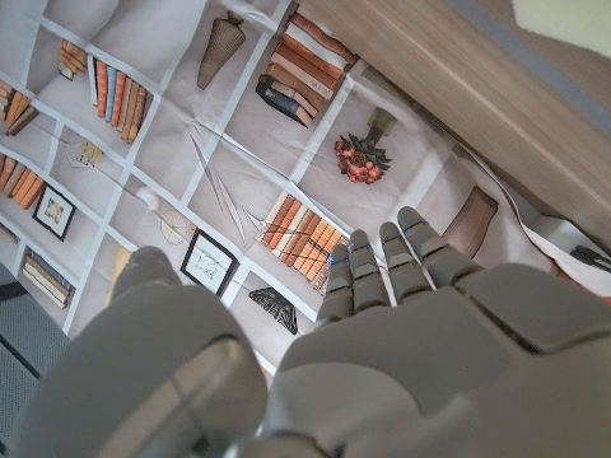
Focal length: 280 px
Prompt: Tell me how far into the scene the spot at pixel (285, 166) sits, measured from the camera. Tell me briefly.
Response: Around 0.507 m.

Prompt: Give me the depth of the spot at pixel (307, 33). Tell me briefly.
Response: 0.485 m from the camera.

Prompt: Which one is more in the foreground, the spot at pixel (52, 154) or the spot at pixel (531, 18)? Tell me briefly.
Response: Closer: the spot at pixel (531, 18)

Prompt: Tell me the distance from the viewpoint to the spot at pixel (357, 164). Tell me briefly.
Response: Looks like 0.465 m.

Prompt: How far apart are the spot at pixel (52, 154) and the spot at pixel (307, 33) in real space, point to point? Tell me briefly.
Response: About 0.626 m, straight-line.

